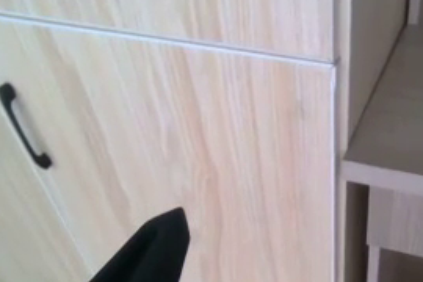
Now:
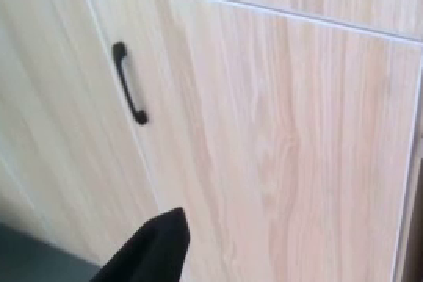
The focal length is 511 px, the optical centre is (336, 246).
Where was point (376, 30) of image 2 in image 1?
[281, 54]
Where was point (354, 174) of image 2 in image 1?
[280, 202]
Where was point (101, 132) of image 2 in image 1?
[2, 178]
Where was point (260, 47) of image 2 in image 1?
[160, 79]
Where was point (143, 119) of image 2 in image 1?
[46, 163]
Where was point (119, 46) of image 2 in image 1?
[6, 87]
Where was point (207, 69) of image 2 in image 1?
[107, 106]
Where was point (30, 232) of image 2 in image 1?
out of view
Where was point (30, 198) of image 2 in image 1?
out of view
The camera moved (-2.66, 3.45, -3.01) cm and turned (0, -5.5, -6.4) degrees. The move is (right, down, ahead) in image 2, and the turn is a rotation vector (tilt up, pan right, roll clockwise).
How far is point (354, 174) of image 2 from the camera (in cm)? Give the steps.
Same point in image 1: (280, 202)
Lens distortion: small
With the camera's turn undone = (280, 202) rotated by (0, 5.5, 6.4) degrees = (334, 199)
Disparity in y = 199 − 174 = 25 px
Pixels from centre = 199 − 246 = -47 px
Depth = (focal length × move down − pixels from centre × move ahead) ÷ disparity = (511 × 3.45 − (-47) × (-3.01)) ÷ 25 = (1762.95 − 141.47) ÷ 25 = 1621.48 ÷ 25 = 64.9 cm
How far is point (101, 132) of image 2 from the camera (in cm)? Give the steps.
Same point in image 1: (2, 178)
Lens distortion: too large to triangulate
Depth ≈ 82.3 cm
